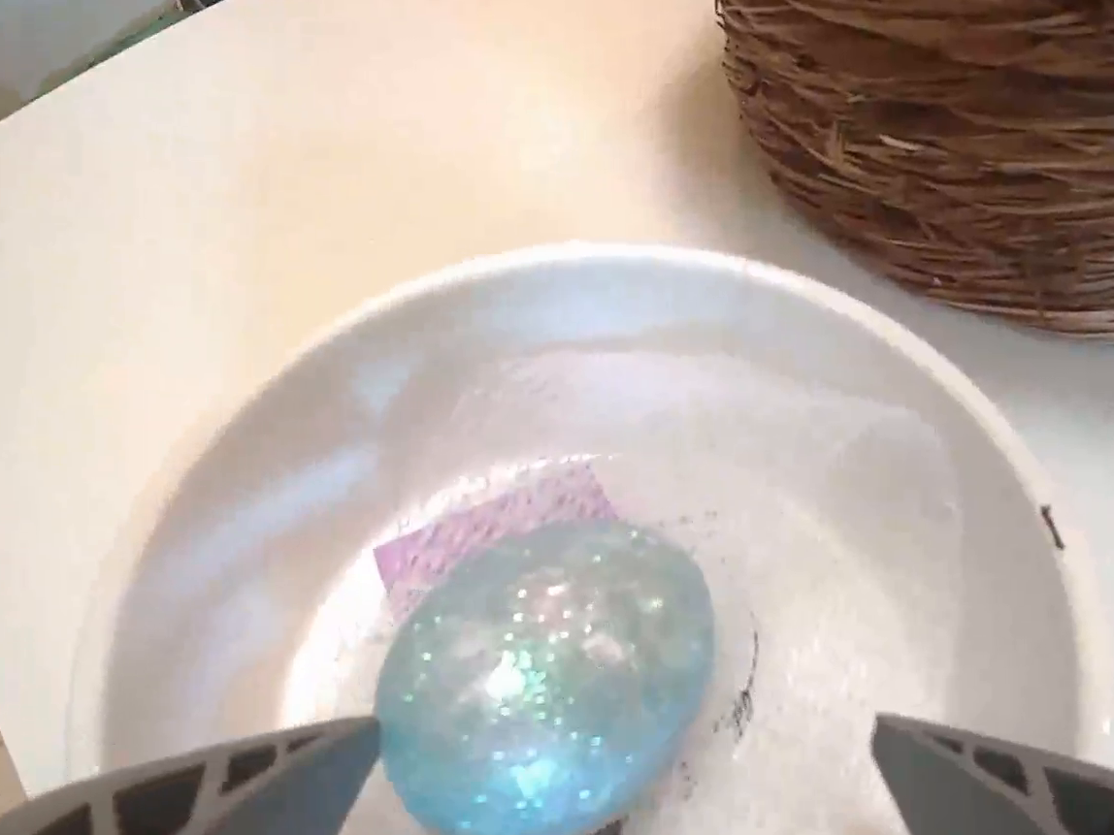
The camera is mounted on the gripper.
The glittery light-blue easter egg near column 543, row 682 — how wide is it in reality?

The width across the glittery light-blue easter egg near column 543, row 682 works out to 5.2 cm.

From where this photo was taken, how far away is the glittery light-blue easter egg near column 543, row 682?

The glittery light-blue easter egg near column 543, row 682 lies at roughly 11.9 cm from the camera.

